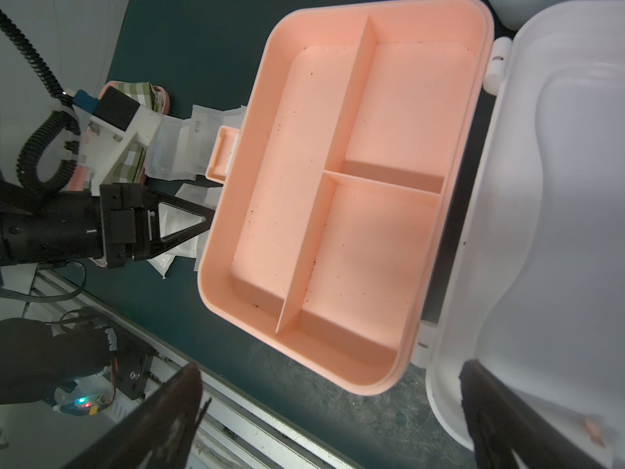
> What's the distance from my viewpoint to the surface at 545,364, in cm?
13.1cm
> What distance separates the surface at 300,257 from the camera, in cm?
18.2cm
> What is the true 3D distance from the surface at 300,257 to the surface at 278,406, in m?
0.211m
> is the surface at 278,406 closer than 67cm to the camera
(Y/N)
Y
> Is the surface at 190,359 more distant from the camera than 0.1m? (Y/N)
Y
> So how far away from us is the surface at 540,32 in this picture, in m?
0.138m
